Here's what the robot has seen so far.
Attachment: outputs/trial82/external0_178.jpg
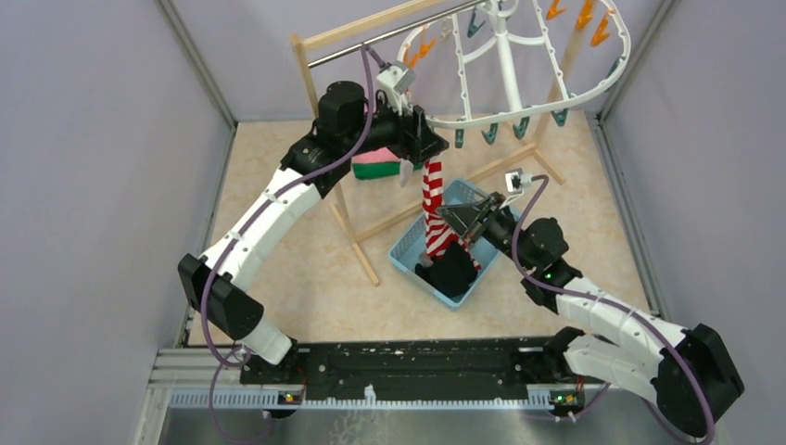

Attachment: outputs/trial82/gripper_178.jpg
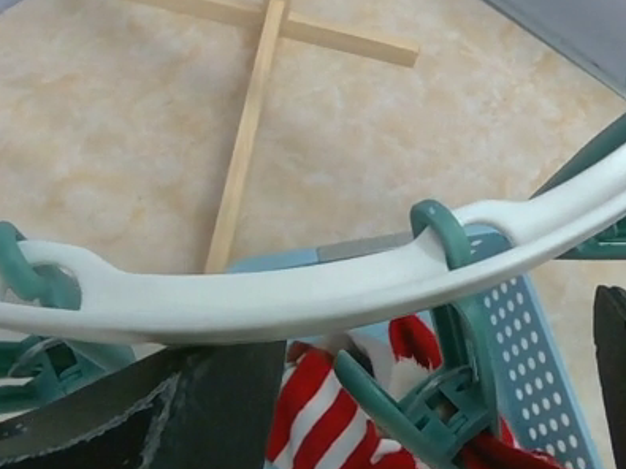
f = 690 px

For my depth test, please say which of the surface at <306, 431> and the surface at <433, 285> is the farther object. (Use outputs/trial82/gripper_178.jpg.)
The surface at <306, 431>, it's more distant.
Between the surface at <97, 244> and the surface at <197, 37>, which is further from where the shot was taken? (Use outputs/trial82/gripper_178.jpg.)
The surface at <197, 37> is the more distant one.
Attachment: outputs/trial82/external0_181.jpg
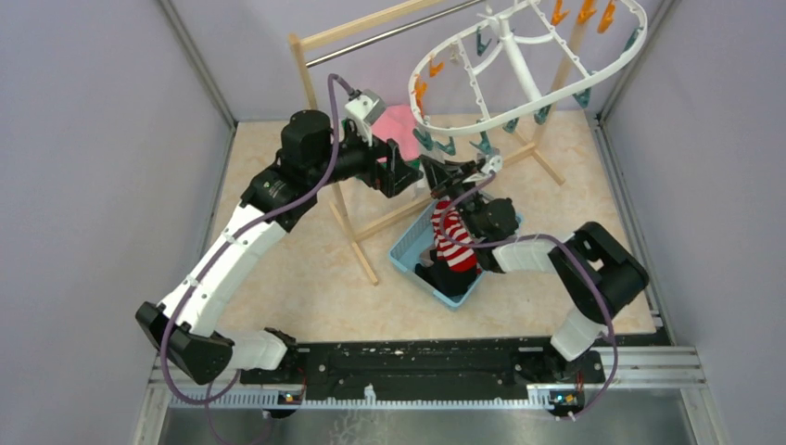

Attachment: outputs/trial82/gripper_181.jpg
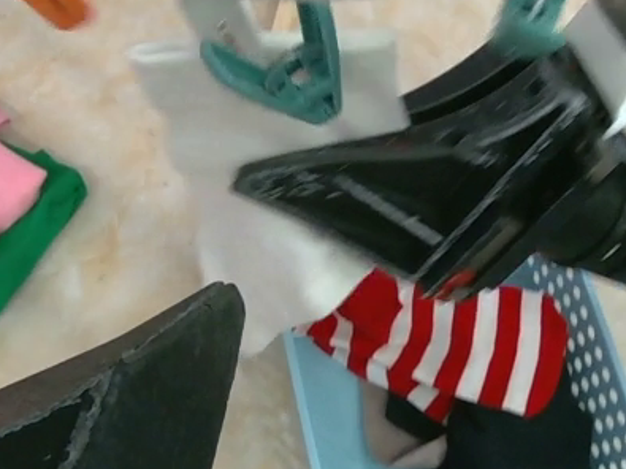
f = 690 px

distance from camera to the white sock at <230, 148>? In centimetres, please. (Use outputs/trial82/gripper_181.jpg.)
About 25.1 cm from the camera.
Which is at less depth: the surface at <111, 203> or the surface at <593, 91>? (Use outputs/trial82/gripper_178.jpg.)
Should be the surface at <111, 203>.
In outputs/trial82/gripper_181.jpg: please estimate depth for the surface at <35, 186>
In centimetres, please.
The depth is 50.4 cm.
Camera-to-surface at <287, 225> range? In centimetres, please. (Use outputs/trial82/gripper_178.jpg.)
Its depth is about 56.0 cm.
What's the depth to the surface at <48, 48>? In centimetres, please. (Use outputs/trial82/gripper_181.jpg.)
Around 59.8 cm.
